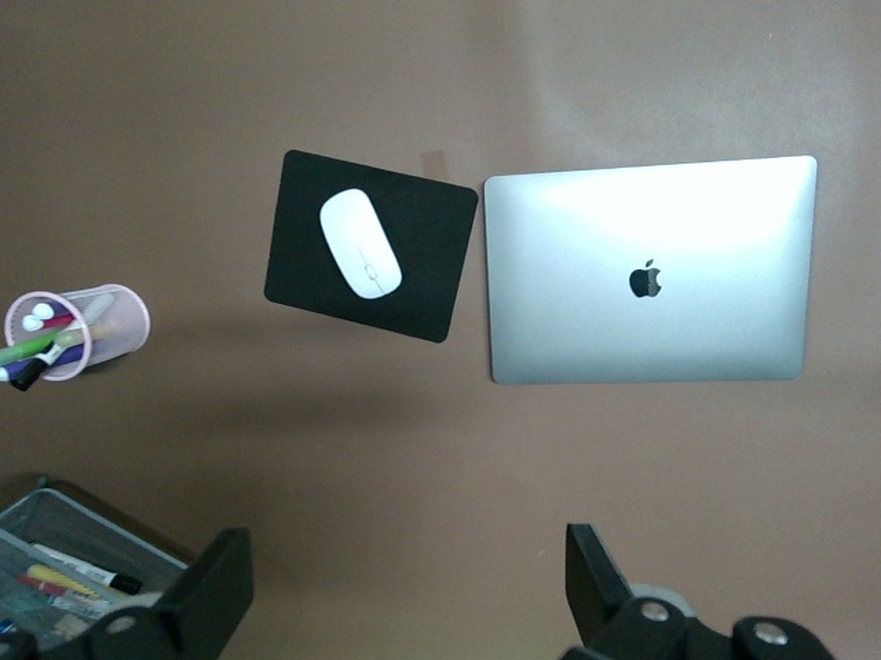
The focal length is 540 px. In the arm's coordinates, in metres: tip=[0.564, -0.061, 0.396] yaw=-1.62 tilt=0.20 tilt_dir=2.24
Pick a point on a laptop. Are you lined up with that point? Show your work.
Laptop: pixel (662, 271)
Where the gripper would land: (492, 312)
Gap right in the picture ≈ 0.165 m
Gap up in the picture ≈ 0.042 m
Picture right, in the arm's axes = (cos(yaw), sin(yaw)) = (cos(-1.62), sin(-1.62)) = (-0.049, -0.999)
Picture up, in the arm's axes = (-sin(yaw), cos(yaw)) = (0.999, -0.049)
Move = gap right × picture right + gap up × picture up = 0.165 × (-0.049, -0.999) + 0.042 × (0.999, -0.049) = (0.034, -0.167) m
Goal = tip + move = (0.564, -0.061) + (0.034, -0.167) = (0.598, -0.228) m
Distance to move = √(0.034² + (-0.167)²) = 0.170 m
Lined up (within 0.02 m)? 0.170 ≥ 0.02, so no
